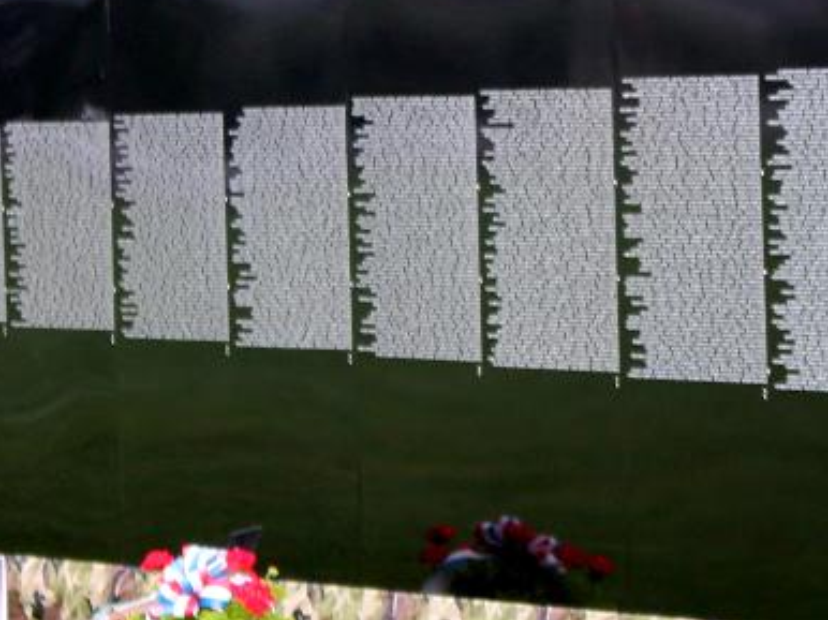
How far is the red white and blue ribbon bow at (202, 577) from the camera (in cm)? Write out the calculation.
Edge pixels: (149, 575), (246, 575)
Real span ~ 29.1 cm
Span in the image = 246 - 149 = 97 px
Focal length ~ 3060 px
Depth = focal length * real span / span in the image = 3060 * 29.1 / 97 = 918.0 cm
